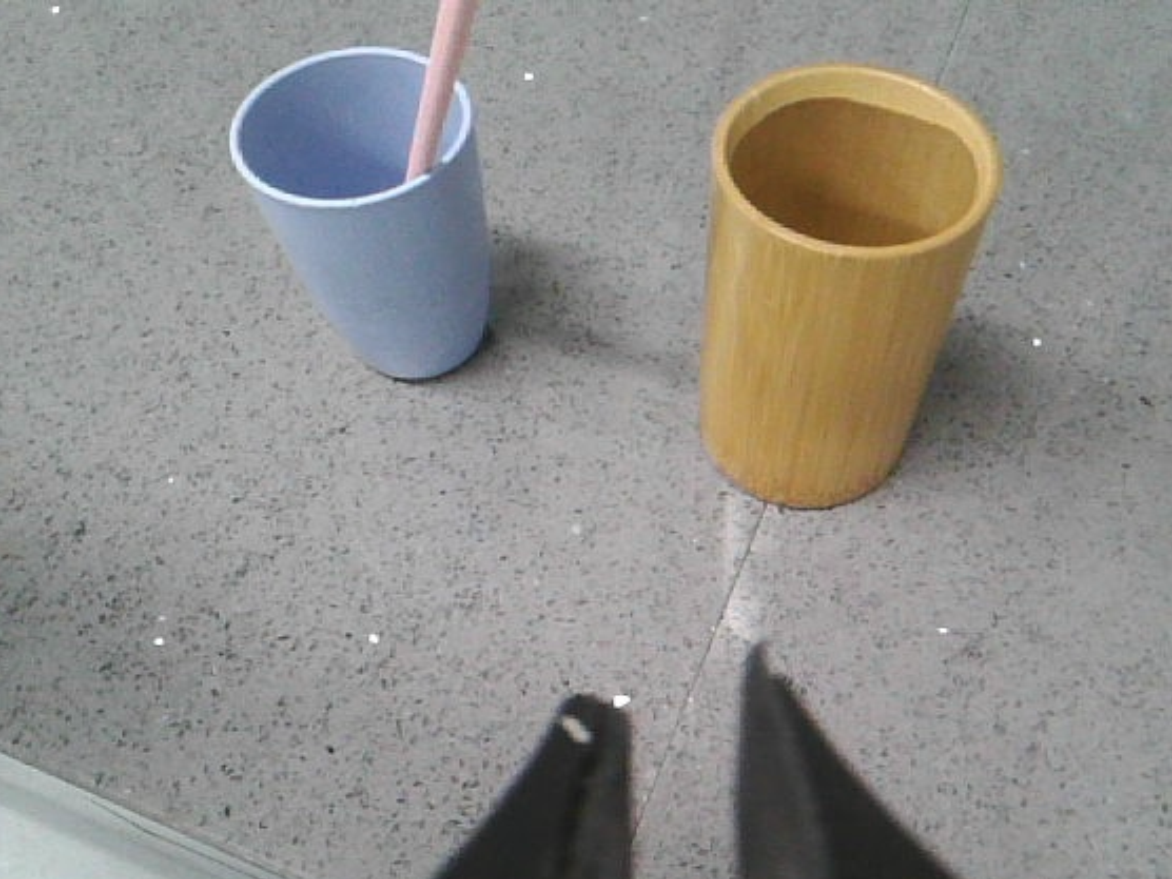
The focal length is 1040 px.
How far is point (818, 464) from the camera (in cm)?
36.0
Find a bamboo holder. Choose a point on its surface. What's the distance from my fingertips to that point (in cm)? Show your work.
Where the fingertips would meet: at (685, 766), depth ≈ 11.7 cm
Bamboo holder: at (856, 173), depth ≈ 33.9 cm
Ahead = object depth − fingertip depth = 33.9 − 11.7 = 22.2 cm
Right of the fingertips ≈ 6.1 cm
Down from the fingertips ≈ -13.2 cm
Distance = √(ahead² + right² + down²) = √(22.2² + 6.1² + (-13.2)²) = 26.5 cm
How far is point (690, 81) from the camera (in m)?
0.52
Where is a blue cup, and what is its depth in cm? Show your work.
Position in the image: (386, 251)
Edges: (292, 260), (477, 159)
Span in pixels = √((477 − 292)² + (260 − 159)²) = 211 px
Real span ≈ 7.1 cm
Distance = focal length × real span / span in pixels = 1040 × 7.1 / 211 = 35.0 cm
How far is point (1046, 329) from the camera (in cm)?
43.2
